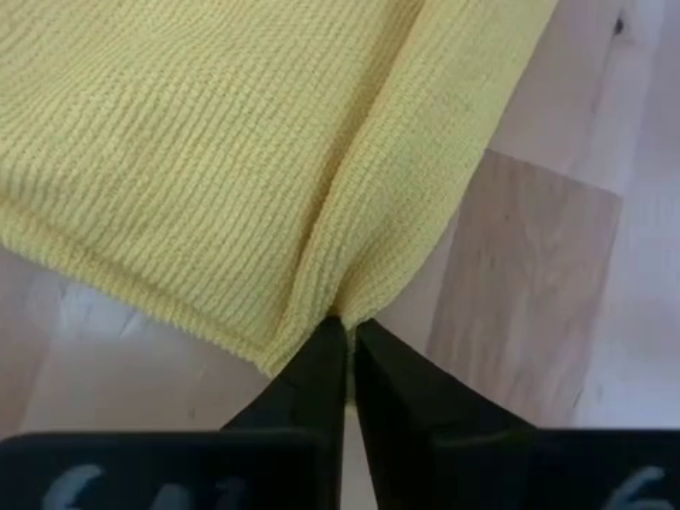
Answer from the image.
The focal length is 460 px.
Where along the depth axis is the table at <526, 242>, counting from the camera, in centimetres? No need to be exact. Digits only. 12
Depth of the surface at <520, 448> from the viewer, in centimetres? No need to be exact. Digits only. 4
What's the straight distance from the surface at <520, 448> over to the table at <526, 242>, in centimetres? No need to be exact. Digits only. 9
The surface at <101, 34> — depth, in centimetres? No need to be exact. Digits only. 11
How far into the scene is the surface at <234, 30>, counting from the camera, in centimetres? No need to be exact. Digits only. 11
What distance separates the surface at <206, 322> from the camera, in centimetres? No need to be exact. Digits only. 10
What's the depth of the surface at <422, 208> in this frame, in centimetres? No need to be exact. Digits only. 11
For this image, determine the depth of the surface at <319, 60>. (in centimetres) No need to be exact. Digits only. 11
